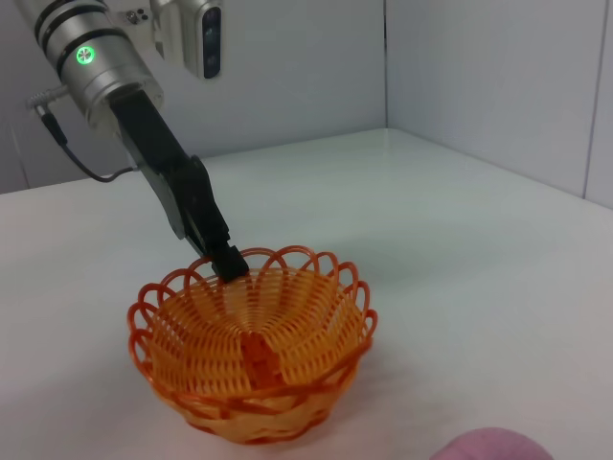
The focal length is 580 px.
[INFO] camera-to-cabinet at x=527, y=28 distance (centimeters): Cabinet not found
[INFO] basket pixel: x=253, y=356
